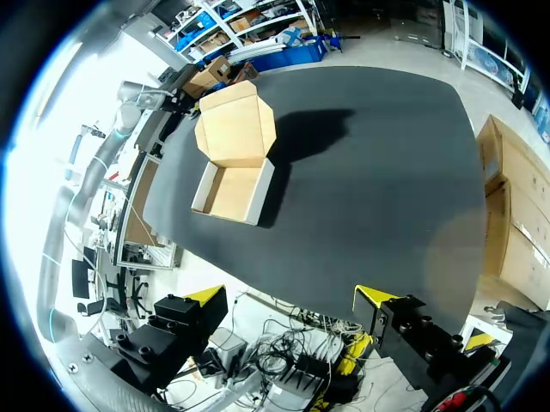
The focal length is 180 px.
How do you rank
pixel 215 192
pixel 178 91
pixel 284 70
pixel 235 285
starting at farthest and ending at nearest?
pixel 284 70, pixel 235 285, pixel 178 91, pixel 215 192

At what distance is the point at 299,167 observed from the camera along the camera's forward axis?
38.5 centimetres

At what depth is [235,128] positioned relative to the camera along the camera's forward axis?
36.9 cm

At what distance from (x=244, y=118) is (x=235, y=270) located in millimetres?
342

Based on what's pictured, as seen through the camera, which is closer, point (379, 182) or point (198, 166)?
point (379, 182)

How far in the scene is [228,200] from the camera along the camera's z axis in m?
0.441

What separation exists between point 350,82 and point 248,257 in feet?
1.819

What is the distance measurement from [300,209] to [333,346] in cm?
88.9

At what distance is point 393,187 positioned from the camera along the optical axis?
297 millimetres

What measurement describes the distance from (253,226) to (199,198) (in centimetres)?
19.4

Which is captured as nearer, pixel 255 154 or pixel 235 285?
pixel 255 154

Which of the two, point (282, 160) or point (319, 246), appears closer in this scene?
point (319, 246)

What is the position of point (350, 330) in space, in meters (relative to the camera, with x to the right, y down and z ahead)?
(0.348, 0.616, 0.835)

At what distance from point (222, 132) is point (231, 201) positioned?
17.7 centimetres

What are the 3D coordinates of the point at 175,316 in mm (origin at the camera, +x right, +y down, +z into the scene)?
(-51, 44, 62)

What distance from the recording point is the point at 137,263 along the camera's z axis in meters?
1.131

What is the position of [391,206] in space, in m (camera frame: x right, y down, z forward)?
(0.189, -0.025, 0.292)

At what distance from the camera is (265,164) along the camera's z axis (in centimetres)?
38.3

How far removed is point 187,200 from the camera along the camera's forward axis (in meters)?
0.521

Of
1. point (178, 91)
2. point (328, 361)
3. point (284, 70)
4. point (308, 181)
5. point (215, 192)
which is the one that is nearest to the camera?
point (308, 181)

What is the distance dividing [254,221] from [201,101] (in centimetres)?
34.5

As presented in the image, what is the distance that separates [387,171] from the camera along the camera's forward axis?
308mm

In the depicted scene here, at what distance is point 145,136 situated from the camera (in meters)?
1.373
